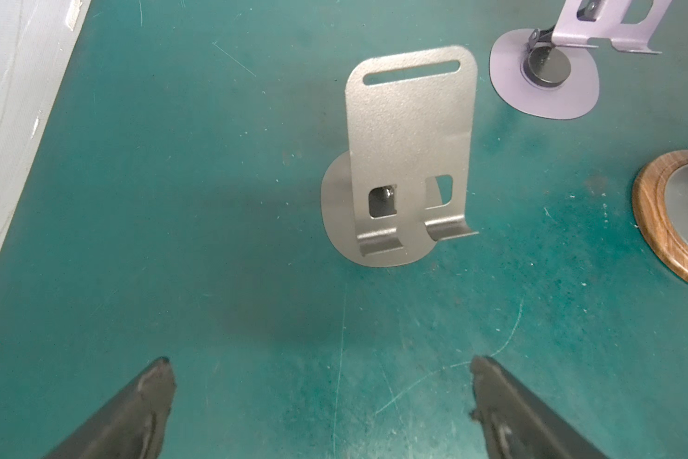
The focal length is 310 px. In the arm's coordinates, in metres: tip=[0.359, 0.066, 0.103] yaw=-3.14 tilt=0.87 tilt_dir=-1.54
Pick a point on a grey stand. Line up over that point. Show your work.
Grey stand: pixel (387, 215)
Where the gripper would land: (324, 364)
Error right in the picture ~ 0.033 m
Error up in the picture ~ 0.065 m
Picture right, in the arm's axes = (cos(yaw), sin(yaw)) = (cos(-3.14), sin(-3.14)) = (-1.000, -0.002)
Picture up, in the arm's axes = (-sin(yaw), cos(yaw)) = (0.002, -1.000)
Move = error right * picture right + error up * picture up = 0.033 * (-1.000, -0.002) + 0.065 * (0.002, -1.000) = (-0.033, -0.065) m
Target = tip + move = (0.359, 0.066) + (-0.033, -0.065) = (0.326, 0.001) m
Length of the move = sqrt((-0.033)**2 + (-0.065)**2) = 0.073 m
Lined up already (within 0.02 m)? 0.073 >= 0.02, so no
